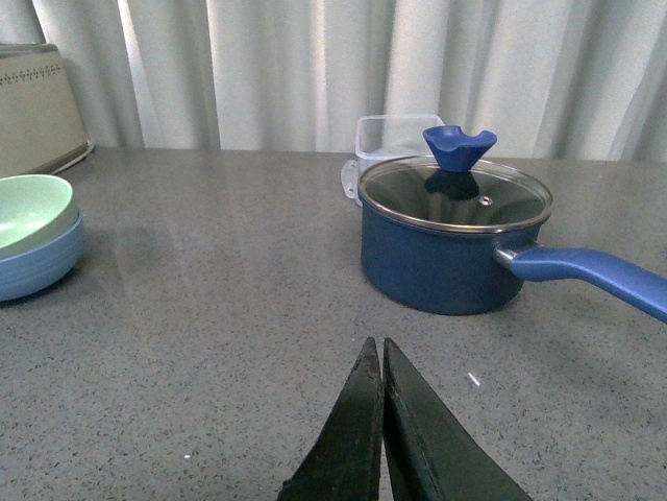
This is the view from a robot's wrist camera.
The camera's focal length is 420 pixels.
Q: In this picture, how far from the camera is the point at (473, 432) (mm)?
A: 259 millimeters
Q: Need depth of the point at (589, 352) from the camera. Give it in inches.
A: 13 inches
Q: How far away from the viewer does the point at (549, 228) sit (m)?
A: 0.50 meters
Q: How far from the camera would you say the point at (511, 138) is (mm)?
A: 728 millimeters
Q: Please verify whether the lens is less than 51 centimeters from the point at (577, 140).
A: nope
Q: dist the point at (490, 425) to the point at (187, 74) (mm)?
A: 731 millimeters
